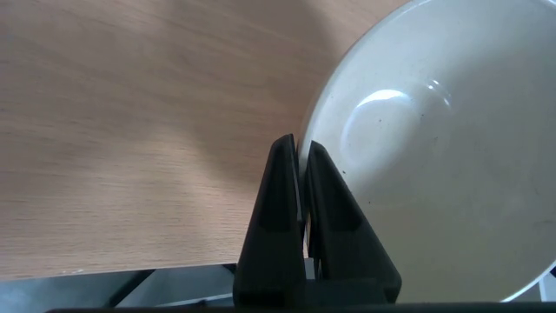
The depth of the spot at pixel x=504, y=89 is 15.6 cm.
Comparing the spot at pixel x=522, y=48 with the spot at pixel x=463, y=132, the nearer to the camera is the spot at pixel x=522, y=48.
The spot at pixel x=466, y=214 is at a depth of 17.1 cm.
